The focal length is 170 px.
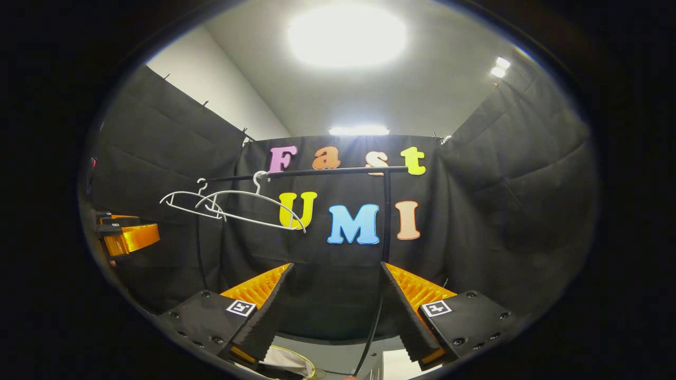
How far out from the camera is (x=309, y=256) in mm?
1023

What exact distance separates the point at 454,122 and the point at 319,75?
244.3 cm

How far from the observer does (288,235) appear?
3.562 ft

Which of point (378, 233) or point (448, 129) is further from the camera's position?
point (448, 129)

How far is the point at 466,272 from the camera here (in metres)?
0.637

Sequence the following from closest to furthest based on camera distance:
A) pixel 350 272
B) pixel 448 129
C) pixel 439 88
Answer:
pixel 350 272, pixel 439 88, pixel 448 129

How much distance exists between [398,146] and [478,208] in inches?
31.97

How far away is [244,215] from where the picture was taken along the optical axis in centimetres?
114.1

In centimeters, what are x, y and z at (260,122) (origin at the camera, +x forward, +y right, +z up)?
(237.5, -131.5, 135.5)

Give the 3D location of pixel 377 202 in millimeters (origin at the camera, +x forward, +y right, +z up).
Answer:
(1117, 257, -69)

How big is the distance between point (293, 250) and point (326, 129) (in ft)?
8.900

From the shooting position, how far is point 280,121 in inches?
114.67

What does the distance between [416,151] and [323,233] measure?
99.4 centimetres

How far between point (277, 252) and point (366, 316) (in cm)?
78.8

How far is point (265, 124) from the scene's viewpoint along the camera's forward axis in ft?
8.300

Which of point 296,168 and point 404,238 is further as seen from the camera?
point 296,168

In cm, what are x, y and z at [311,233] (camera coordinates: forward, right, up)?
(108.7, -18.4, -29.9)

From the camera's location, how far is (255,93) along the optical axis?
214.4 cm

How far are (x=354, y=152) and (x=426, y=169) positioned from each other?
579 mm

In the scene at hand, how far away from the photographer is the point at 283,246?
3.447ft

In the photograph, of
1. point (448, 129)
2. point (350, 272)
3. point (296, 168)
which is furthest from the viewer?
point (448, 129)

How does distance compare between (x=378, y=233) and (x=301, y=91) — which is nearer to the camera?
(x=378, y=233)

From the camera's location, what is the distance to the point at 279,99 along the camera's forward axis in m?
2.343
